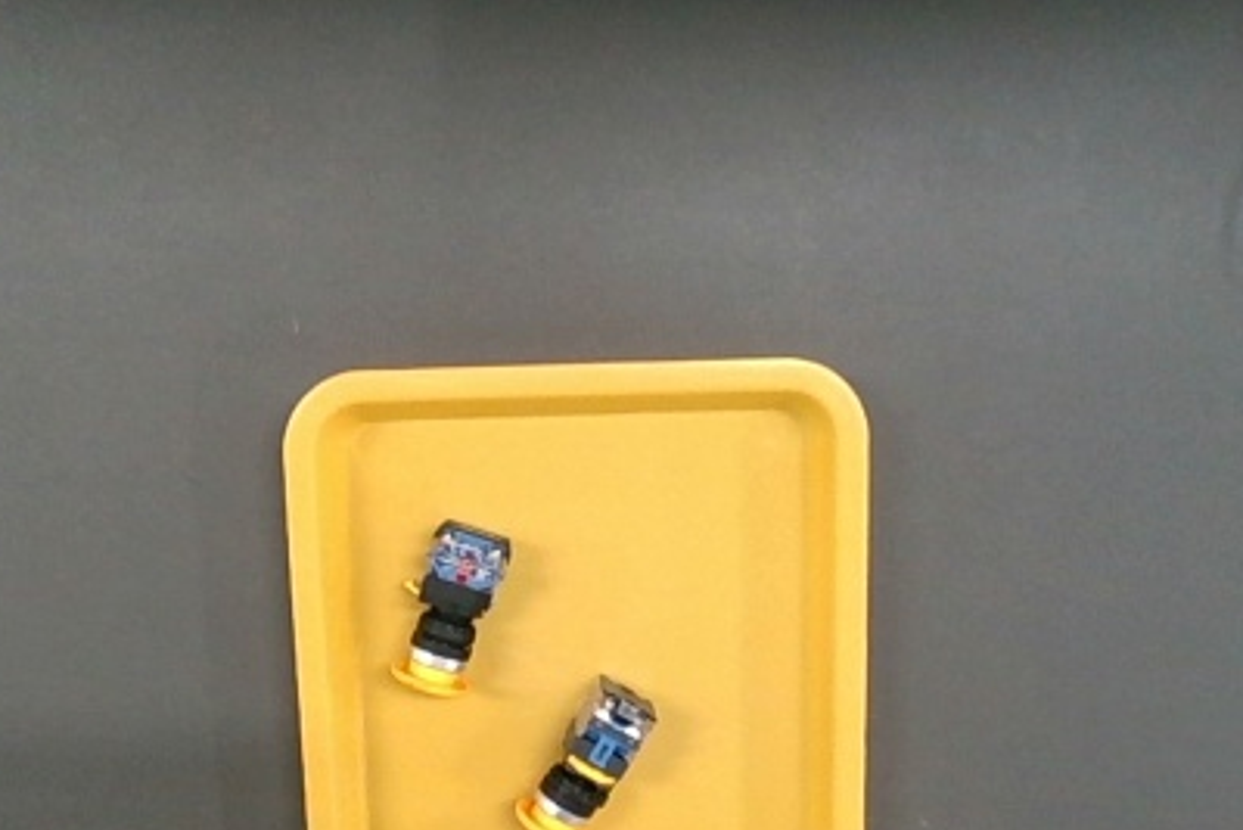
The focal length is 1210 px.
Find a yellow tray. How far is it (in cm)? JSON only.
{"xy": [675, 505], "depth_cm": 57.4}
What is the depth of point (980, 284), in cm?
55.4
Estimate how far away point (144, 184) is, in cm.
56.3
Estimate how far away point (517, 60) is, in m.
0.548
